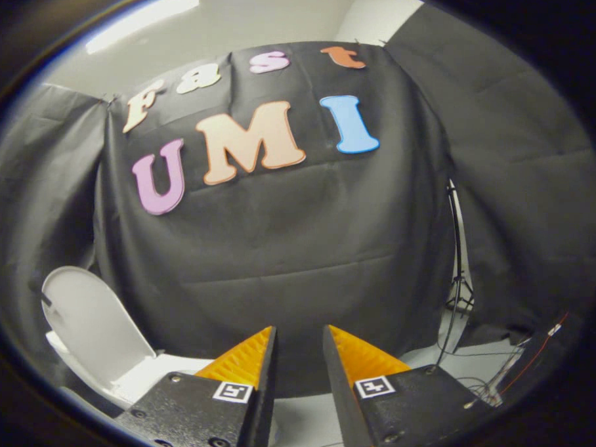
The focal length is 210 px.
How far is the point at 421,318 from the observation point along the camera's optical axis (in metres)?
0.796

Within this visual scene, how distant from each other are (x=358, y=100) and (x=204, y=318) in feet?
3.723

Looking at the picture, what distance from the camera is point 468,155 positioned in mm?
629

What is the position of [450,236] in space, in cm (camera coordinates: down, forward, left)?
(5.9, 77.9, -69.6)

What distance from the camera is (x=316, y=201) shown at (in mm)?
672

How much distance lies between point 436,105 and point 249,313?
129.1 cm

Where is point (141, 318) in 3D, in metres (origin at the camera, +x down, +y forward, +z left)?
(0.474, 0.647, 0.708)

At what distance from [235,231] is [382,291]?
55.4cm

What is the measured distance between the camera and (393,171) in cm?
66.3

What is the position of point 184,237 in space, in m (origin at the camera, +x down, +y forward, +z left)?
(0.051, 0.668, 0.399)

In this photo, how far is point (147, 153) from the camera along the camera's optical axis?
2.232 feet

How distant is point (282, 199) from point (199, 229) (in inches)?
12.14

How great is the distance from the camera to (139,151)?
681 millimetres

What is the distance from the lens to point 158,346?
0.641m

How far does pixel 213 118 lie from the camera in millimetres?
676

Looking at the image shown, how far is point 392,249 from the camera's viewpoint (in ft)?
2.178

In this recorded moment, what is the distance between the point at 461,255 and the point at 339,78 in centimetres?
116.2

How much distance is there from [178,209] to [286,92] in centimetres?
66.1
